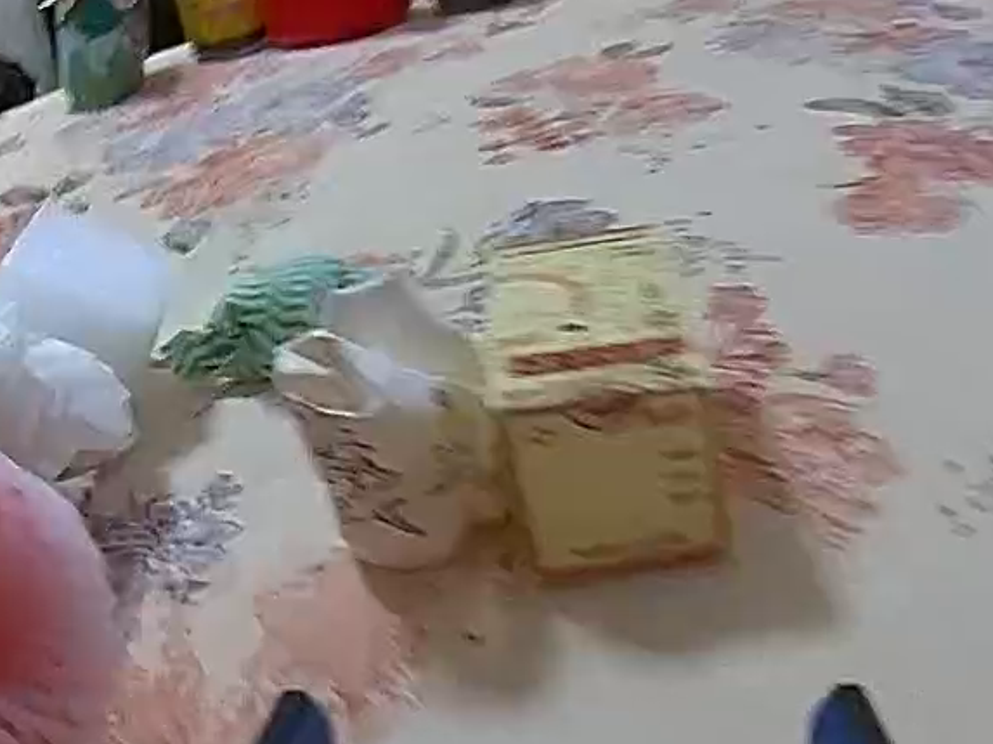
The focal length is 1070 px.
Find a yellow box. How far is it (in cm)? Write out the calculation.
Pixel: (591, 354)
Opposite edges: (498, 421), (712, 388)
Apparent size = sqrt((712 - 498)^2 + (421 - 388)^2) = 217 px
Actual size ≈ 4.8 cm
Distance from the camera = focal length * actual size / apparent size = 1070 * 4.8 / 217 = 23.7 cm
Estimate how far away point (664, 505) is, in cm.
24.9
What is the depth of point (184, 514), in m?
0.312
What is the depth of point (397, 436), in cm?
24.5
